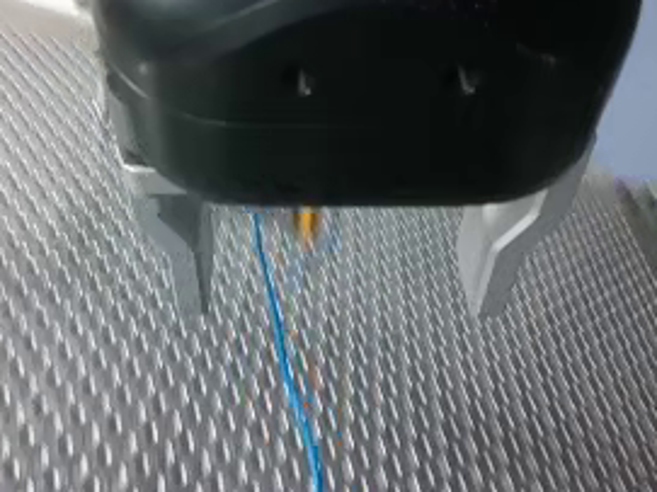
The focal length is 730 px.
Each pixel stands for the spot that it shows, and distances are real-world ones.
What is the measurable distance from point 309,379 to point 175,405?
8.9 cm

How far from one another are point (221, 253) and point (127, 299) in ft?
0.288

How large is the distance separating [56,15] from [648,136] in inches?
26.30

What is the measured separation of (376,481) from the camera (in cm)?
41.6

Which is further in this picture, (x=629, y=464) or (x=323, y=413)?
(x=629, y=464)

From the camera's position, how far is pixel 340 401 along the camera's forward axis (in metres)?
0.454

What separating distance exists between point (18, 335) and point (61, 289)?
0.046m

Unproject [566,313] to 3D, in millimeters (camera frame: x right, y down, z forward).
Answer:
(189, 54, 601)

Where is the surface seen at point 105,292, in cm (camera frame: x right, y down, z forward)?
(-14.3, 2.9, 46.3)

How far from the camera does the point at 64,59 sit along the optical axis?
2.198ft

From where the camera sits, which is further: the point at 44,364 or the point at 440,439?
the point at 440,439

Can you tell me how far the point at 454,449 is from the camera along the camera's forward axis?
17.84 inches

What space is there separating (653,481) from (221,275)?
1.024 ft

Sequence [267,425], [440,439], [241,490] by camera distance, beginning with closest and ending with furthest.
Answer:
[241,490] → [267,425] → [440,439]

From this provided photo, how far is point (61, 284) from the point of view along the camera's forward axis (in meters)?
0.456

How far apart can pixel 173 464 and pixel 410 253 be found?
0.936 ft

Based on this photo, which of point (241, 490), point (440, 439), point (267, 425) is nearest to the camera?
point (241, 490)

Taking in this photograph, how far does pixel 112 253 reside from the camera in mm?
493

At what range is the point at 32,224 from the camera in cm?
48.9

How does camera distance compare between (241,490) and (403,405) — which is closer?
(241,490)

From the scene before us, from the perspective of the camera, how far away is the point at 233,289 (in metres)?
0.502

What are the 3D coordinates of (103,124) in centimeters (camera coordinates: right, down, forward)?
(-18.8, -10.1, 60.7)

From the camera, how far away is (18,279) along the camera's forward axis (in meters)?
0.447
